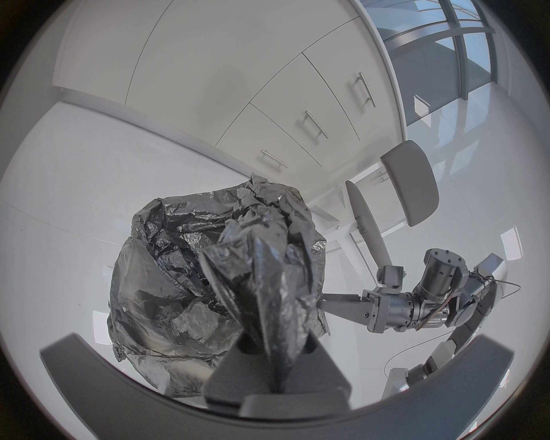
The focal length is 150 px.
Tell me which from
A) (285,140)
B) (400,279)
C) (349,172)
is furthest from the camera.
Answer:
(349,172)

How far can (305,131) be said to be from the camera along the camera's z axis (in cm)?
51.1

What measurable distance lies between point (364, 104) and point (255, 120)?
0.407 m

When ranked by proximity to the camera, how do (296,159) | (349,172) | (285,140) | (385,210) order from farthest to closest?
(385,210) > (349,172) > (296,159) > (285,140)

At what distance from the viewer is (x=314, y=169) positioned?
710 mm

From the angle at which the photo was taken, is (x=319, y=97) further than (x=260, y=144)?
No

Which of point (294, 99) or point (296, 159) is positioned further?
point (296, 159)

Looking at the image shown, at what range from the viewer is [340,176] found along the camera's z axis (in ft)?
2.541

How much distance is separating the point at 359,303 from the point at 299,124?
56.2cm

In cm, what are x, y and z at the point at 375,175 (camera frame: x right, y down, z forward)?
(61.5, -27.9, 78.7)

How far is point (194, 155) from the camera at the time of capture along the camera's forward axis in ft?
1.841

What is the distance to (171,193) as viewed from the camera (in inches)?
17.09

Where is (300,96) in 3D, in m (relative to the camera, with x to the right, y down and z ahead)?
(0.081, -0.397, 0.387)

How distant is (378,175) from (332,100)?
602 mm

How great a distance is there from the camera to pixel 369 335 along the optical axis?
90.3 cm

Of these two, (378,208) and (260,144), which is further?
(378,208)

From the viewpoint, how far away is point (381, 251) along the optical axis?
1.103ft

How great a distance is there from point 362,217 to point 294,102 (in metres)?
0.413

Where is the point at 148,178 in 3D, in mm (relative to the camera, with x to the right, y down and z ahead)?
(-415, -136, 383)

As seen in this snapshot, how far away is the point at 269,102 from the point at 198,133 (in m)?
0.271

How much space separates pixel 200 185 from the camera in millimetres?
534

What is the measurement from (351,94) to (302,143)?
26.8 cm

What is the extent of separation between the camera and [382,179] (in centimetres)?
81.9
